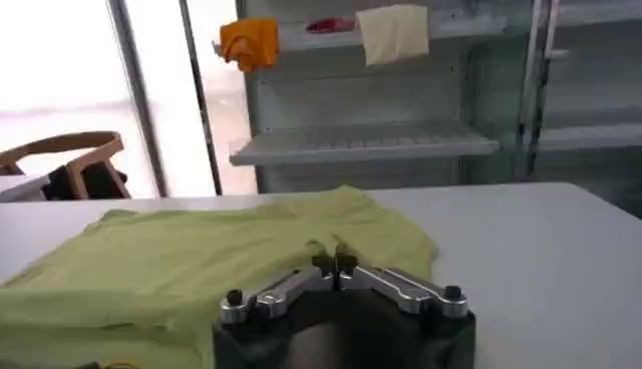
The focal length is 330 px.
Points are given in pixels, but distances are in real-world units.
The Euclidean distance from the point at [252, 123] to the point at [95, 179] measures 80 cm.
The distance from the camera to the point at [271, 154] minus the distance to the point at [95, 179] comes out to -42 cm.
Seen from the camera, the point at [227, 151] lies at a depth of 180 cm.
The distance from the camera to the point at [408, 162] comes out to 147 cm.
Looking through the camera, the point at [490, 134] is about 119 cm away.
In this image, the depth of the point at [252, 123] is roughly 150 cm.
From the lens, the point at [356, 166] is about 151 cm away.
